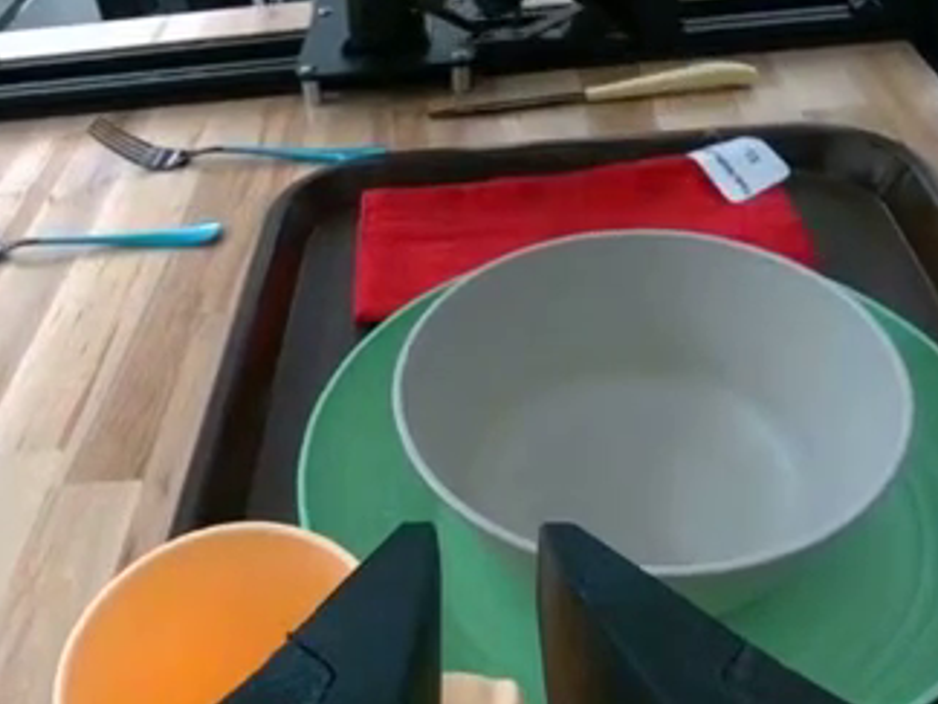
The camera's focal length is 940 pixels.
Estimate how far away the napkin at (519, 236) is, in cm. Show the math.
True size: about 22.8 cm
Edges: (356, 258), (790, 201)
Apparent size = sqrt((790 - 356)^2 + (258 - 201)^2) = 438 px
Distance = focal length * true size / apparent size = 940 * 22.8 / 438 = 48.9 cm
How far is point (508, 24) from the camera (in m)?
0.680
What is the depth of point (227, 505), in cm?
38.7
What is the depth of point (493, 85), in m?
0.657
